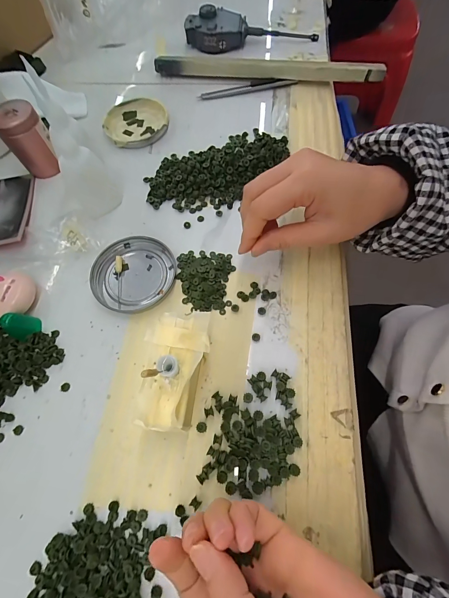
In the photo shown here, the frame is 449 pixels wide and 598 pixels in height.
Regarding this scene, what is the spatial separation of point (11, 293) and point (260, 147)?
0.297 metres

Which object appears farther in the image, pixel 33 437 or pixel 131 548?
pixel 33 437

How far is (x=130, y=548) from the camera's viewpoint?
0.195 metres

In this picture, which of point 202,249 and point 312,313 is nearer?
point 312,313

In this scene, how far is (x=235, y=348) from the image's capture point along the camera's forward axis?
250 mm

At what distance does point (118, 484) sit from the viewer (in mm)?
214

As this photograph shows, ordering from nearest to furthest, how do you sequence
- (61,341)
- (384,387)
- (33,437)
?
(33,437)
(61,341)
(384,387)

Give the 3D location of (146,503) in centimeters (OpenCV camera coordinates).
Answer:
(-5.6, 14.6, 20.8)

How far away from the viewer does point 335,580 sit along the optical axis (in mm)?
144

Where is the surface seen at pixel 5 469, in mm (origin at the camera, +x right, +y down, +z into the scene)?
(-167, 130, 222)

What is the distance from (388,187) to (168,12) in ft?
1.670

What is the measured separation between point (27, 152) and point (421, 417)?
1.555 ft

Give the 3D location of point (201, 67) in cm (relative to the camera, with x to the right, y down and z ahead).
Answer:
(-3.1, -31.2, 39.2)

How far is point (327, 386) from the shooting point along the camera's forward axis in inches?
9.18

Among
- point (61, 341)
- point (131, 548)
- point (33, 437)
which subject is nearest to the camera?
point (131, 548)

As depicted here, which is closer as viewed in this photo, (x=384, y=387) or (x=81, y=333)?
(x=81, y=333)

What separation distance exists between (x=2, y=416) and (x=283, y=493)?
0.226 meters

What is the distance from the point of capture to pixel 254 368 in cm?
23.9

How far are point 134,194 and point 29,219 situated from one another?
11.3cm

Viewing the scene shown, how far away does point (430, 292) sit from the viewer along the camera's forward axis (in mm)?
458

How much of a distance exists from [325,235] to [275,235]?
39mm

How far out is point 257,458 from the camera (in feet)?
0.691

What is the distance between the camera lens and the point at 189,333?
0.725 ft
